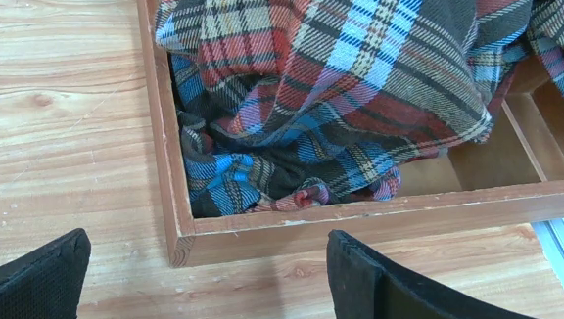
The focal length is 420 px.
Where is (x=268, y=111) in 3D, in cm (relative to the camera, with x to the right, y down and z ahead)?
(-0.5, -1.6, 14.1)

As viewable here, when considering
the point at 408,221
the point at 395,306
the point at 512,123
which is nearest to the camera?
the point at 395,306

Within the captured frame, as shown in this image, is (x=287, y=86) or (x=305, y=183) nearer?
(x=287, y=86)

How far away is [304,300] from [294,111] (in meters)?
0.105

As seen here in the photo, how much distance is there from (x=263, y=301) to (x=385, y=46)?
0.125 m

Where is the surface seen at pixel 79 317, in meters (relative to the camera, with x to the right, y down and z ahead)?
(-0.086, 0.068, 0.166)

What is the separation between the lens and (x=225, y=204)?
0.550 ft

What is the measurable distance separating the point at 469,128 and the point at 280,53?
0.231 ft

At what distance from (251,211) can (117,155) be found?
8.5 centimetres

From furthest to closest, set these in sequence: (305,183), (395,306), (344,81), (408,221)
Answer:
(408,221)
(305,183)
(344,81)
(395,306)

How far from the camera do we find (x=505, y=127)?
22.7cm

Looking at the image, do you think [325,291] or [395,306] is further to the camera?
[325,291]

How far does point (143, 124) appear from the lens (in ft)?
0.719

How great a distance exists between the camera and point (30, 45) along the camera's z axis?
0.222m

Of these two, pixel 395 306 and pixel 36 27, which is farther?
pixel 36 27

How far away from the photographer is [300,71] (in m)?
0.126

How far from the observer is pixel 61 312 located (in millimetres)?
112

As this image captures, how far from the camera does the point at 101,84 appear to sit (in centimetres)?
22.3

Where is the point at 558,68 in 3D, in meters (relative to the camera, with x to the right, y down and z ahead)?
(0.127, -0.041, 0.216)

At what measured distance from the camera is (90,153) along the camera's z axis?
0.666 ft

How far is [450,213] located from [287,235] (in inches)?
3.09

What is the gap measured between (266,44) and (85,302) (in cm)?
13.1

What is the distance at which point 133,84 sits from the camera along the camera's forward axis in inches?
9.04
